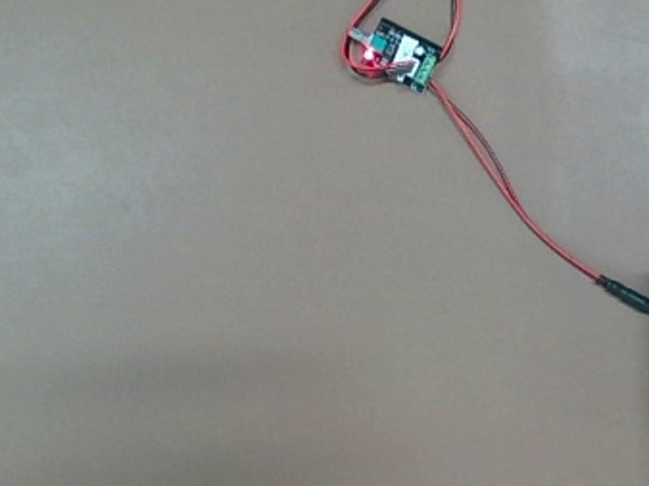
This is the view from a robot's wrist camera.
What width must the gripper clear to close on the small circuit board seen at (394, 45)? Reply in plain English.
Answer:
I'd put it at 3.2 cm.
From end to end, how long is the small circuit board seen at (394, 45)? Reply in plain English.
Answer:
5.0 cm or so.
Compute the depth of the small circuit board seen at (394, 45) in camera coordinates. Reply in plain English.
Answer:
Close to 52.5 cm.
